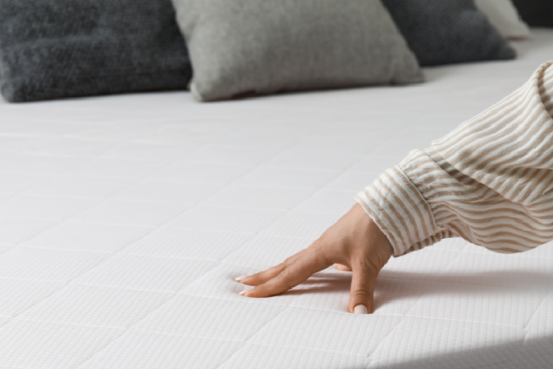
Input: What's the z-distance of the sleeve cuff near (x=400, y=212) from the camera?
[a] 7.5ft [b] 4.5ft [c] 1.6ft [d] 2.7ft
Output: b
